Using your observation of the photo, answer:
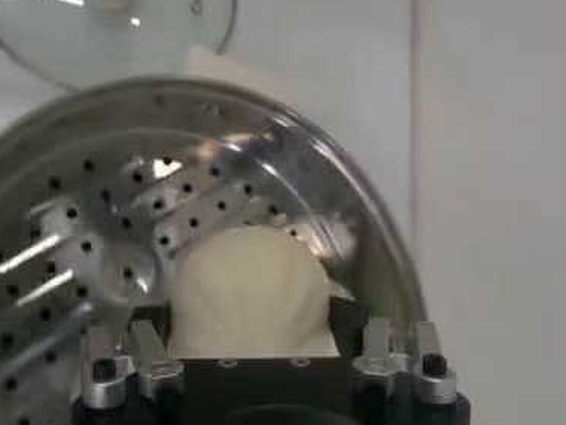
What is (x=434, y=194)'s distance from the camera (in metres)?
0.63

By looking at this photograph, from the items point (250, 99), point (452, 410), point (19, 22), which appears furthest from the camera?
point (19, 22)

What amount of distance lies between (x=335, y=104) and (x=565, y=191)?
0.26 metres

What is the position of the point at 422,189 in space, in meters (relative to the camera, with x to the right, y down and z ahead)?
(0.170, -0.029, 0.643)

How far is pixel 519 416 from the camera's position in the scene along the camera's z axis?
1.599ft

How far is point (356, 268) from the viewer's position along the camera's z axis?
369 millimetres

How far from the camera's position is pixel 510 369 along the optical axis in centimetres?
50.4

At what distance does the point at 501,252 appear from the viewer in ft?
1.75

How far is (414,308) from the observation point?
1.147 ft

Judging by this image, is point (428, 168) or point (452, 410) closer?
point (452, 410)

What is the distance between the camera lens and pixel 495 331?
52.5 centimetres

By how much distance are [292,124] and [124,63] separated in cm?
26.2

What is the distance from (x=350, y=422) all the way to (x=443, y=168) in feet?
1.71

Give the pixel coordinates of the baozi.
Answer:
(248,273)

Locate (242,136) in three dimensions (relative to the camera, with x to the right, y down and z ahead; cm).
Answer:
(-2.8, -5.2, 34.0)

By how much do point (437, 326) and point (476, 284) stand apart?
7.0 centimetres

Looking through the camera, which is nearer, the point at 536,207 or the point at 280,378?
the point at 280,378

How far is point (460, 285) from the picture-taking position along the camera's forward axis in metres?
0.57
